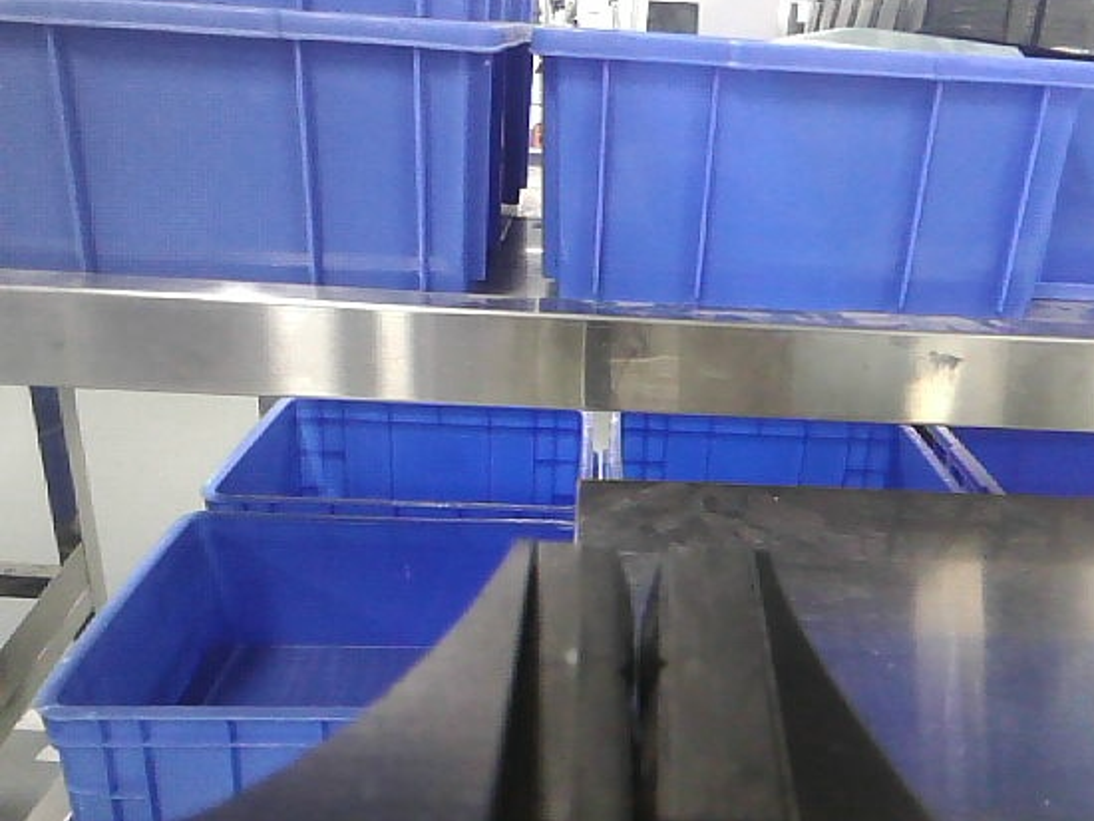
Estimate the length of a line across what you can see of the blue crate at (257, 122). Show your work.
Actual span ~ 15.5 cm
Opposite edges: (249, 278), (264, 10)
Apparent span = sqrt((264 - 249)**2 + (278 - 10)**2) = 268 px
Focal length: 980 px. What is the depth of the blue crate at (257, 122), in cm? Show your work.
Depth = focal length * actual span / apparent span = 980 * 15.5 / 268 = 56.7 cm
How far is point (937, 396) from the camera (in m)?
0.628
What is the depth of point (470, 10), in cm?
64.7
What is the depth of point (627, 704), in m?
0.091
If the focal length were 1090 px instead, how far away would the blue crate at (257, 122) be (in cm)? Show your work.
Depth = focal length * actual span / apparent span = 1090 * 15.5 / 268 = 63.0 cm
